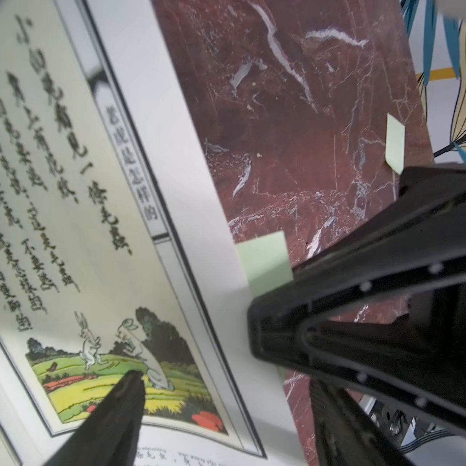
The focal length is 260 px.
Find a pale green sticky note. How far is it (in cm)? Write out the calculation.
Pixel: (396, 130)
Opposite edges: (394, 170), (396, 119)
Apparent size = √((396 − 394)² + (170 − 119)²) = 51 px
Actual size ≈ 7.4 cm
Depth = focal length × actual size / apparent size = 260 × 7.4 / 51 = 37.7 cm
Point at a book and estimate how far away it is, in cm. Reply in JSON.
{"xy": [31, 170], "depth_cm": 7.3}
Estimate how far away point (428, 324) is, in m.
0.086
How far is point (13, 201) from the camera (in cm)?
7.9
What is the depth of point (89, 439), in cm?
6.4
